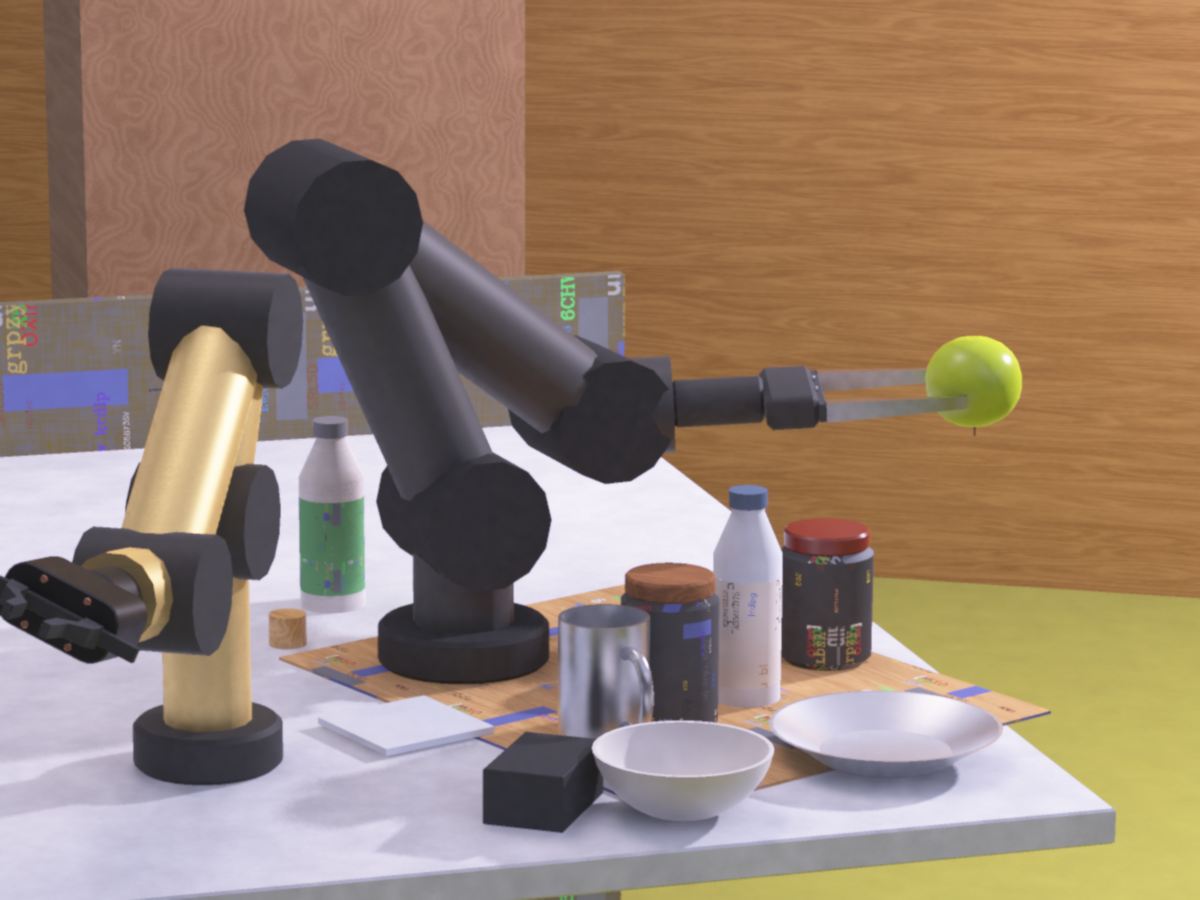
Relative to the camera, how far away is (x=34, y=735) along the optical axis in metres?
2.914

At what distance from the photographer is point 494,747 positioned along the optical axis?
113.75 inches

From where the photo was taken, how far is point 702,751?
2789 mm

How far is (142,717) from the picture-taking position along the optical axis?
284.3 centimetres

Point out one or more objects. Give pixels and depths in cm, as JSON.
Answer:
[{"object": "bottle", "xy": [331, 522], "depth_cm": 322.9}, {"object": "jar", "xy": [679, 637], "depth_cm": 287.9}]

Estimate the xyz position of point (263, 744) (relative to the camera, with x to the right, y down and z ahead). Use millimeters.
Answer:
(-248, 217, 2810)

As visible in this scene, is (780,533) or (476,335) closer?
(476,335)

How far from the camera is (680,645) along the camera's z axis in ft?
9.452

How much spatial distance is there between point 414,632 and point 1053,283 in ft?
8.960

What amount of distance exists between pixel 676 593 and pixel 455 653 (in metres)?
0.237

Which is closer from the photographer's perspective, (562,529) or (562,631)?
(562,631)

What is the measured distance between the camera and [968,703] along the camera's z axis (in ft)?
9.559

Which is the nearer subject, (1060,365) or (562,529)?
(562,529)

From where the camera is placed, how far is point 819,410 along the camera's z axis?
3187 millimetres

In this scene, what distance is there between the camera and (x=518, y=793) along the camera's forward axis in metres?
2.702

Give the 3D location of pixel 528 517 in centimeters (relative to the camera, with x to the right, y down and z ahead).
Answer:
(-5.7, 5.4, 303.3)

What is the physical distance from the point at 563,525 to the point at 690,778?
889mm

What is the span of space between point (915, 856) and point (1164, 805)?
82.65 inches
